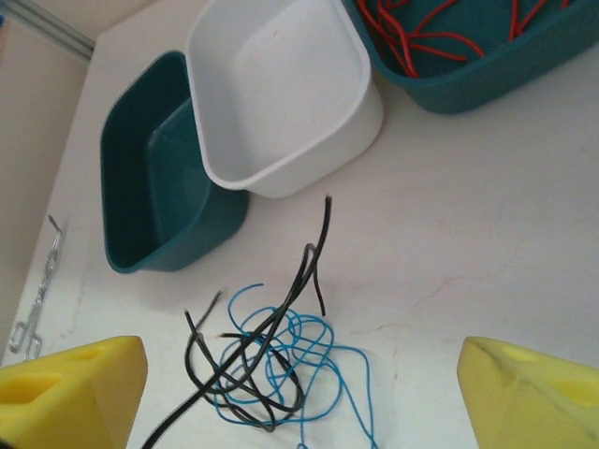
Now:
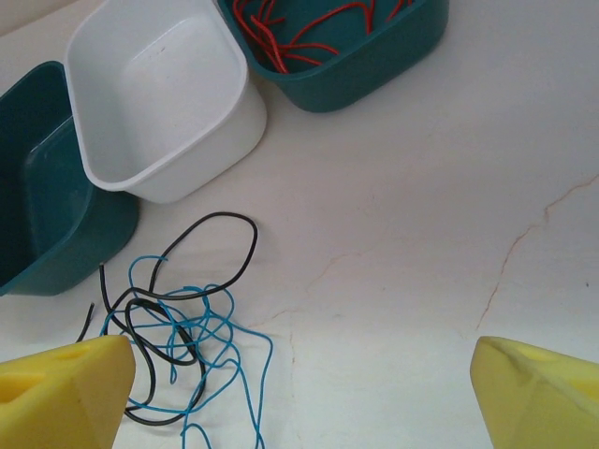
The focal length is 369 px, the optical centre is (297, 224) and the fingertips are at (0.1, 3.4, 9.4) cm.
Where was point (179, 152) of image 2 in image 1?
[294, 158]
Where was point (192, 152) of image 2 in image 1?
[307, 157]
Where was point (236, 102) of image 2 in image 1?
[355, 110]
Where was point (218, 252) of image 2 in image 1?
[325, 256]
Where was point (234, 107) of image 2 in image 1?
[352, 114]
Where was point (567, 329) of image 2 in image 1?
out of view
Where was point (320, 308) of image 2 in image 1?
[429, 328]
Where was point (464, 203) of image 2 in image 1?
out of view
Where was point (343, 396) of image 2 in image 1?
[448, 424]
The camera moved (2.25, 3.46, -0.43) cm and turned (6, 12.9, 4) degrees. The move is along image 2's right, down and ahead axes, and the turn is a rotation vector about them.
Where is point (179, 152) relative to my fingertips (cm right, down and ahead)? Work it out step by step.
Match in image 1: (294, 158)
Lens distortion: small
Corrected for the turn = (294, 158) rotated by (-6, -12.9, -4) degrees = (207, 199)
Parallax in y = 199 - 152 = 47 px
Pixels from centre = 199 - 224 = -25 px
Depth = (focal length * move down - pixels from centre * move ahead) / parallax = (369 * 3.46 - (-25) * (-0.43)) / 47 = (1276.74 - 10.75) / 47 = 1265.99 / 47 = 26.9 cm
Right of the camera = (x - centre x) * depth / focal length = (179 - 297) * 26.9 / 369 = -8.6 cm
Down from the camera = (y - centre y) * depth / focal length = (152 - 224) * 26.9 / 369 = -5.2 cm
Offset = (right, down, depth) - fingertips = (-8.6, -5.2, 26.9) - (0.1, 3.4, 9.4) = (-8.7, -8.6, 17.5) cm
Between the fingers? no
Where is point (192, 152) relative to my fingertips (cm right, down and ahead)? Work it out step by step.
Match in image 1: (307, 157)
Lens distortion: small
Corrected for the turn = (307, 157) rotated by (-6, -12.9, -4) degrees = (220, 198)
Parallax in y = 198 - 152 = 46 px
Pixels from centre = 198 - 224 = -26 px
Depth = (focal length * move down - pixels from centre * move ahead) / parallax = (369 * 3.46 - (-26) * (-0.43)) / 46 = (1276.74 - 11.18) / 46 = 1265.56 / 46 = 27.5 cm
Right of the camera = (x - centre x) * depth / focal length = (192 - 297) * 27.5 / 369 = -7.8 cm
Down from the camera = (y - centre y) * depth / focal length = (152 - 224) * 27.5 / 369 = -5.4 cm
Offset = (right, down, depth) - fingertips = (-7.8, -5.4, 27.5) - (0.1, 3.4, 9.4) = (-7.9, -8.8, 18.1) cm
Between the fingers? no
